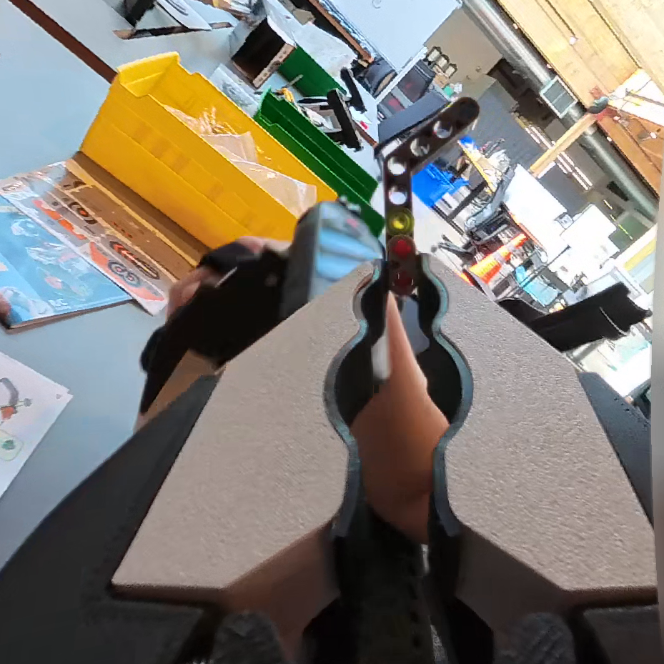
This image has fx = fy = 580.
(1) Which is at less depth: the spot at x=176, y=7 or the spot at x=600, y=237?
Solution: spot at x=176, y=7
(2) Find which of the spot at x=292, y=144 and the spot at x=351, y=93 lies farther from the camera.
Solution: spot at x=351, y=93
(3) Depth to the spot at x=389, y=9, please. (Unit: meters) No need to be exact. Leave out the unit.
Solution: 3.6
